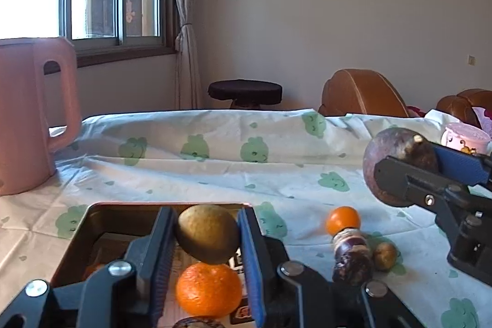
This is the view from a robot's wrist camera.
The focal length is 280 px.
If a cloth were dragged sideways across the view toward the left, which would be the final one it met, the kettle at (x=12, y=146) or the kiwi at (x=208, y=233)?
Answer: the kettle
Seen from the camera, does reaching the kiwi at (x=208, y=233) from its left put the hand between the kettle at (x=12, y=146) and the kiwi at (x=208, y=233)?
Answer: yes
